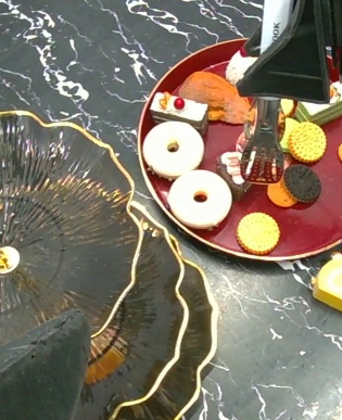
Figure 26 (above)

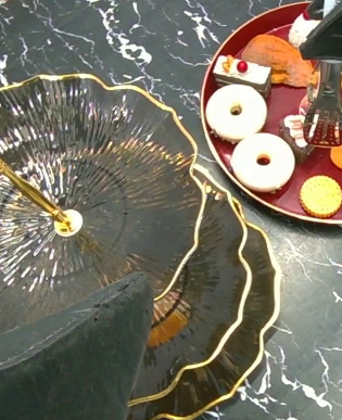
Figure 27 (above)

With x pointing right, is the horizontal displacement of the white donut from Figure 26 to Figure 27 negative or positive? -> positive
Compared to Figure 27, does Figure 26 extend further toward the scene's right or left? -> right
